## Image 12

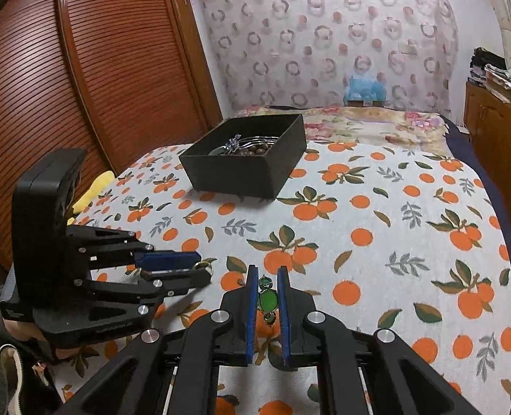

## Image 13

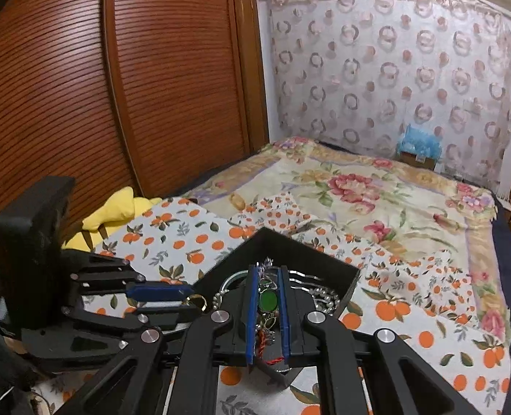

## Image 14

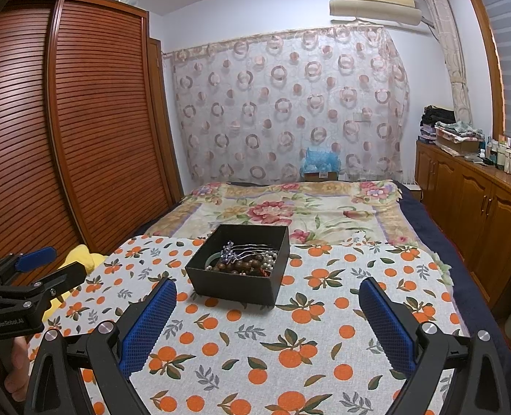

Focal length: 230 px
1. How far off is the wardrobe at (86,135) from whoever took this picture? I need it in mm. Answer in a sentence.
The camera is 789 mm from the wardrobe at (86,135).
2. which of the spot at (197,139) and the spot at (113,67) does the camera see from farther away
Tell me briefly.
The spot at (197,139), by depth.
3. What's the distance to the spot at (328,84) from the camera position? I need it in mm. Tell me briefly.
Estimated at 1760 mm.
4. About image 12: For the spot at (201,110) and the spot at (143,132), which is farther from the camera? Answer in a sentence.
The farther one is the spot at (201,110).
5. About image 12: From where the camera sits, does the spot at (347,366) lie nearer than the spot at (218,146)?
Yes
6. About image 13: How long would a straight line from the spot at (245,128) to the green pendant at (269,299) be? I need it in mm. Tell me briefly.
Approximately 1315 mm.
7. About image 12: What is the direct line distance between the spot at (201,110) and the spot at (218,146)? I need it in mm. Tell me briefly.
Around 1202 mm, point to point.
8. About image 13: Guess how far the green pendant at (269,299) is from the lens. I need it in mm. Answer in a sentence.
I'd estimate 114 mm.
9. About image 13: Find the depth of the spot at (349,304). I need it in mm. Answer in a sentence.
The depth is 223 mm.
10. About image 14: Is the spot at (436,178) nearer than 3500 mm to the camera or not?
Yes
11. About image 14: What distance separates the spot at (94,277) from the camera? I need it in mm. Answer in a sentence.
It's 391 mm away.
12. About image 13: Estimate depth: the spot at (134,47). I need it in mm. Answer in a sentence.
I'd estimate 642 mm.
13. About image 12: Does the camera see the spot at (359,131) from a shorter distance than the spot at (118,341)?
No
